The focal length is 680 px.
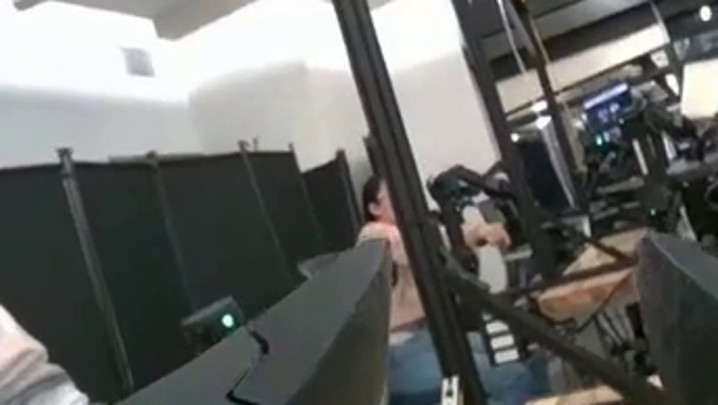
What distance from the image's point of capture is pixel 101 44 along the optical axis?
4623 mm

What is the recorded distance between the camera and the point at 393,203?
831 mm

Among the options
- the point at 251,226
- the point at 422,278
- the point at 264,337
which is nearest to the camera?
the point at 264,337

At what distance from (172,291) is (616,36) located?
10.864 ft

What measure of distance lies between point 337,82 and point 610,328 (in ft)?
9.675

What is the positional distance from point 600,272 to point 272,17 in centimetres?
333.2

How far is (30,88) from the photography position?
4157 millimetres

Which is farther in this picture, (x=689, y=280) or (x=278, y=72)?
(x=278, y=72)

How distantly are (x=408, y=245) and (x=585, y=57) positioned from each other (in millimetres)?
4206

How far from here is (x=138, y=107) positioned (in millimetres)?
4667

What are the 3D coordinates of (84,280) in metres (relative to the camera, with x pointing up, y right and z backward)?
(-0.281, -0.988, -2.689)

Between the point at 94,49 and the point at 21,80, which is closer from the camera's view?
the point at 21,80

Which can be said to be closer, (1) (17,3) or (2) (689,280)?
(2) (689,280)

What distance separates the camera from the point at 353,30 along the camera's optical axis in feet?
2.718

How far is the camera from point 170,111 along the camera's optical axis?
4843 millimetres

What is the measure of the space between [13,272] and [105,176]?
0.557m

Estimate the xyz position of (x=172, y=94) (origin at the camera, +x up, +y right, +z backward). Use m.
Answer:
(0.753, -1.269, -4.915)

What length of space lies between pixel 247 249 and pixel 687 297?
3.391m

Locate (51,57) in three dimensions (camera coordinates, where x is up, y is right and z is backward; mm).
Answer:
(878, -1819, -4330)

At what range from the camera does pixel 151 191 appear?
306.9 centimetres

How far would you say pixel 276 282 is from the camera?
3.501 meters

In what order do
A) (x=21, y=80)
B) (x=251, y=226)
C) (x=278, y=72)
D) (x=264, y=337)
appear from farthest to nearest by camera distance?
(x=278, y=72) → (x=21, y=80) → (x=251, y=226) → (x=264, y=337)

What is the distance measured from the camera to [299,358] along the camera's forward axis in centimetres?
7.0
